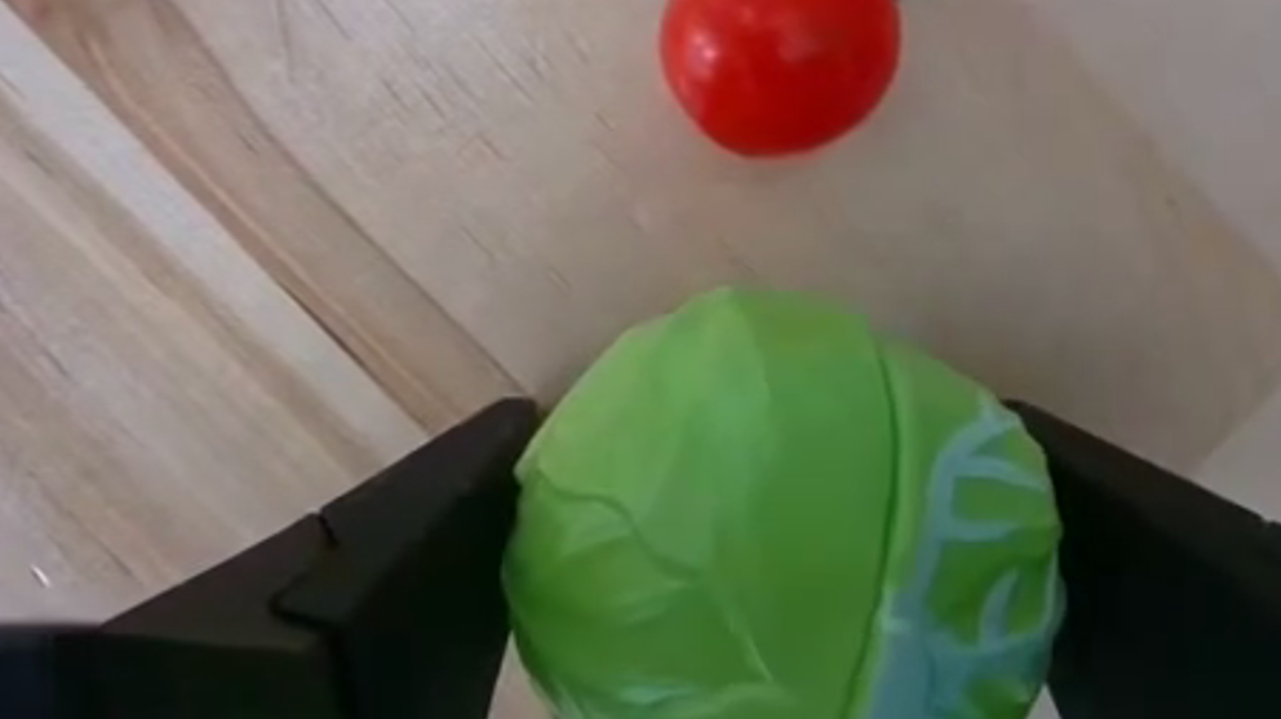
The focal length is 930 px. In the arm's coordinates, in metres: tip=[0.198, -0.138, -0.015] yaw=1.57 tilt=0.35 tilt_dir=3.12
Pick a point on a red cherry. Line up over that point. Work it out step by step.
Red cherry: at (777, 35)
Going straight down, the gripper lands at: (780, 450)
Gap right in the picture ≈ -0.002 m
Gap up in the picture ≈ 0.044 m
Picture right, in the arm's axes = (cos(yaw), sin(yaw)) = (cos(1.57), sin(1.57)) = (0.001, 1.000)
Picture up, in the arm's axes = (-sin(yaw), cos(yaw)) = (-1.000, 0.001)
Move = gap right × picture right + gap up × picture up = -0.002 × (0.001, 1.000) + 0.044 × (-1.000, 0.001) = (-0.044, -0.002) m
New position = tip + move = (0.198, -0.138) + (-0.044, -0.002) = (0.154, -0.140) m
Distance to move = √((-0.044)² + (-0.002)²) = 0.044 m
Lined up before the move (within 0.02 m)? 0.044 ≥ 0.02, so no
